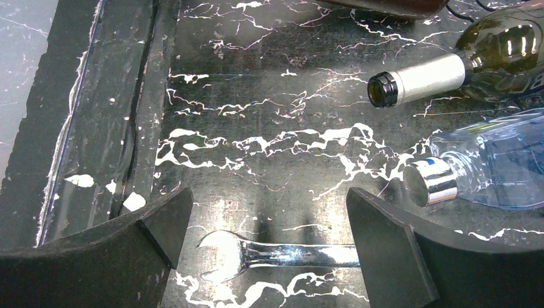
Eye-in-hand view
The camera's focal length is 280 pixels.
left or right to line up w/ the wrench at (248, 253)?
I'd say left.
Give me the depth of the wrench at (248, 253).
Approximately 24.7 cm.
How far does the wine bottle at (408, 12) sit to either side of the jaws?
Should be 13.5 cm right.
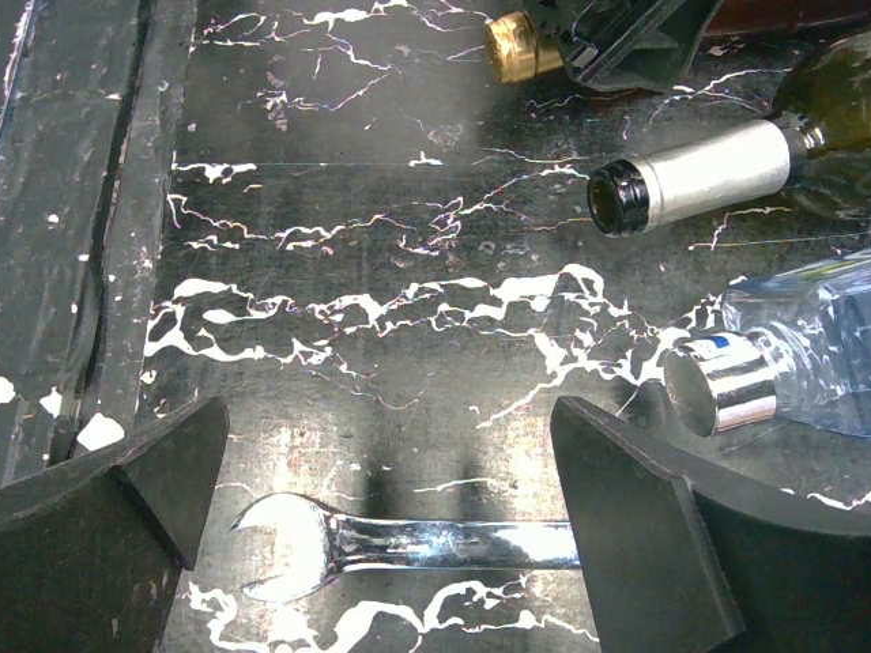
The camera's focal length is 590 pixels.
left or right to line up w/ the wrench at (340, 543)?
I'd say left.
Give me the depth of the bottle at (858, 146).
Approximately 21.5 cm.
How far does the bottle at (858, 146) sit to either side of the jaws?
Should be 17.4 cm right.
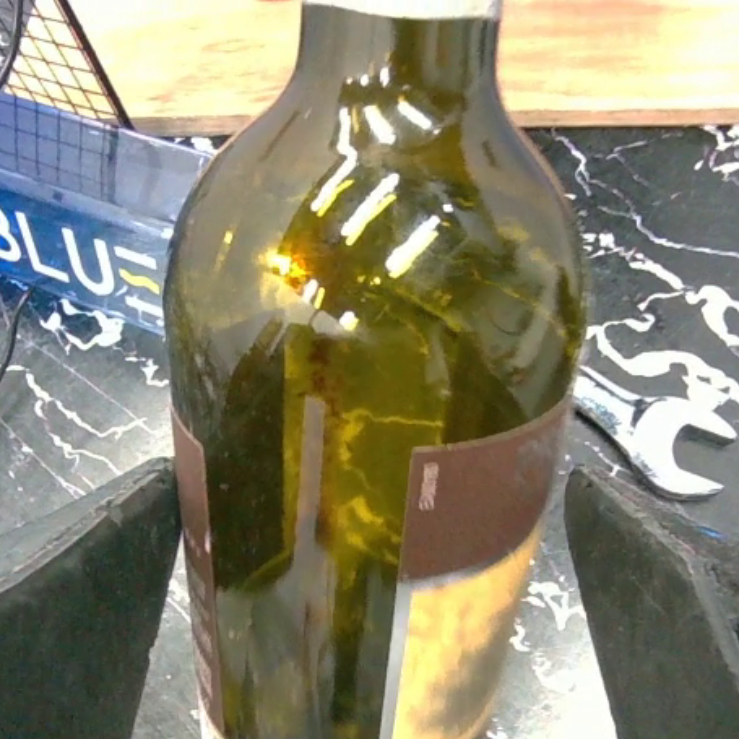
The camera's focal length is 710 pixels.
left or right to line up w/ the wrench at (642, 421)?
I'd say right.
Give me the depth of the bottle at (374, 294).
Approximately 9.4 cm.
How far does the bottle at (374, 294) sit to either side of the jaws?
Should be 0.1 cm right.
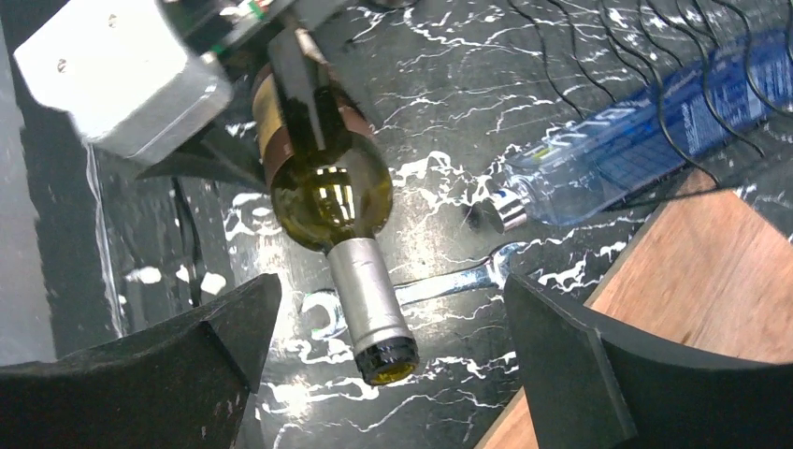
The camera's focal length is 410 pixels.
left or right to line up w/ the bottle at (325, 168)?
I'd say left.
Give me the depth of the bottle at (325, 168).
Approximately 21.3 cm.
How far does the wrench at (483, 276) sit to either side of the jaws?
Should be 8.5 cm right.
